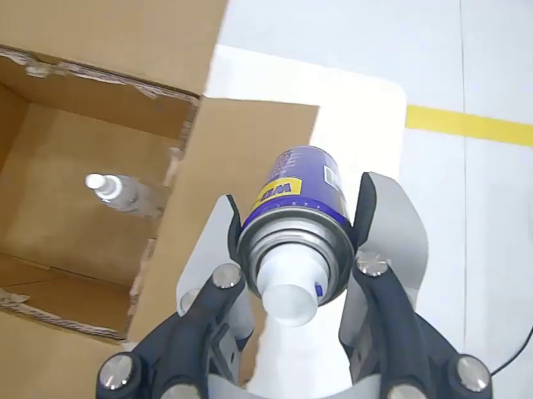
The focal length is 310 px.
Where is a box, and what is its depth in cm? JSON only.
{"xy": [64, 61], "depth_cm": 30.3}
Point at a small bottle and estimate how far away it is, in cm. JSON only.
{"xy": [120, 191], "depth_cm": 34.8}
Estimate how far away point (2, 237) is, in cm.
40.9
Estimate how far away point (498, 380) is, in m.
0.961
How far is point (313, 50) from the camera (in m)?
1.212
